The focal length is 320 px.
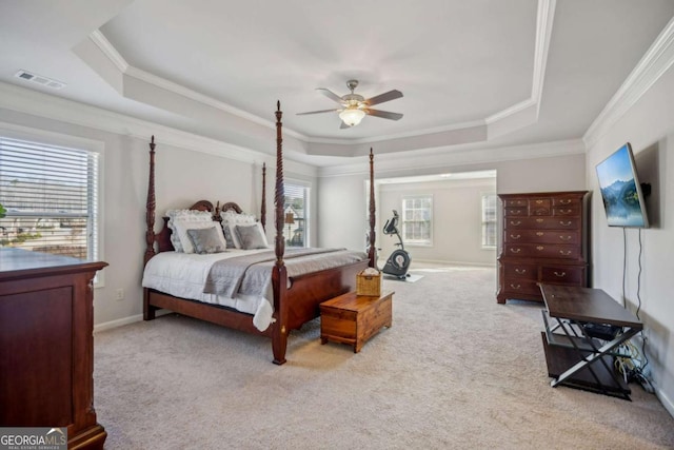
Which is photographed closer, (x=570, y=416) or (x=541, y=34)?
(x=570, y=416)

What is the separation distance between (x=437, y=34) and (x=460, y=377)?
277 centimetres

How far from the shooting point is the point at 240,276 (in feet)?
10.0

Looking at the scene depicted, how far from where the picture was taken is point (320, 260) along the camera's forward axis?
358 cm

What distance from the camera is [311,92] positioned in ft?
12.5

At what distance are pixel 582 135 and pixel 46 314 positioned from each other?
6009 millimetres

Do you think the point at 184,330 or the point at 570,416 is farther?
the point at 184,330

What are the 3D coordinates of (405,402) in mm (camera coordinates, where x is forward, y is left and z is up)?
(2240, -475, -1220)

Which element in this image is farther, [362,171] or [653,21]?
[362,171]

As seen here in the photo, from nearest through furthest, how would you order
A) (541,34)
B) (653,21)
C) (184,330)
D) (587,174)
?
(653,21), (541,34), (184,330), (587,174)

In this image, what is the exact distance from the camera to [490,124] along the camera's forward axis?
16.1ft

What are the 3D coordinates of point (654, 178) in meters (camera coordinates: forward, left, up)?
(2.42, -2.37, 0.35)

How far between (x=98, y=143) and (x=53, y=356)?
116 inches

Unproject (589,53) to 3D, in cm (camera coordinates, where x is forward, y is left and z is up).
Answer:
(236, -183, 124)

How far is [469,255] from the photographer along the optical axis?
357 inches

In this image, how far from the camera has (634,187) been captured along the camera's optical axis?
249 centimetres

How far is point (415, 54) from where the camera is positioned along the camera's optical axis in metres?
2.96

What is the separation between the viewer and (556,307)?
8.34 feet

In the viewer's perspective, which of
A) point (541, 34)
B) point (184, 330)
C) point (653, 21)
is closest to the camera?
point (653, 21)

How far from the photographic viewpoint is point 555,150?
5.09 metres

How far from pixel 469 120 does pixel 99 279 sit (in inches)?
209

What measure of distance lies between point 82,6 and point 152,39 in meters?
0.80

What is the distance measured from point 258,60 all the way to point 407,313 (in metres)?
3.47
